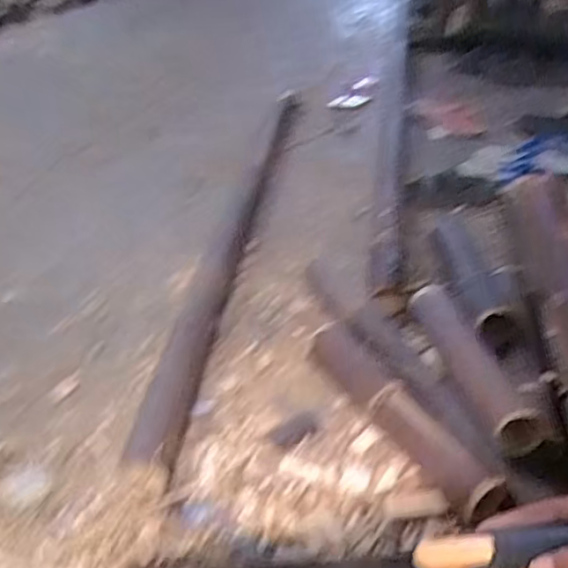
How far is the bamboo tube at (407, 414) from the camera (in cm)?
76.4
